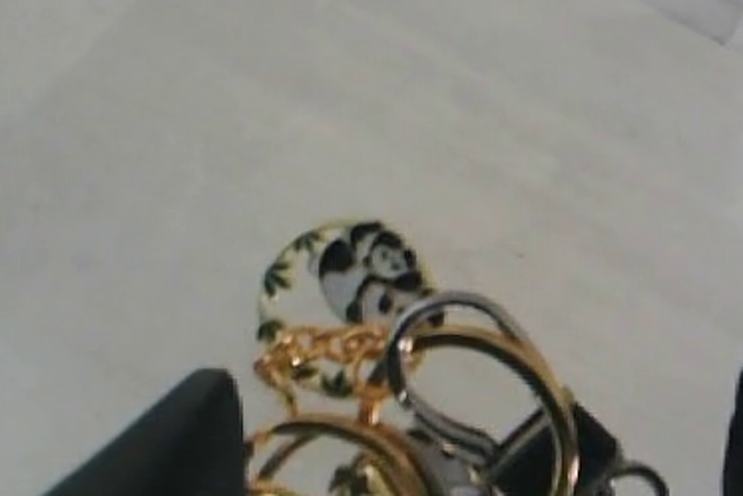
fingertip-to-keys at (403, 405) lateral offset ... 1.1 centimeters left
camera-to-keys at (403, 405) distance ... 12.8 centimeters
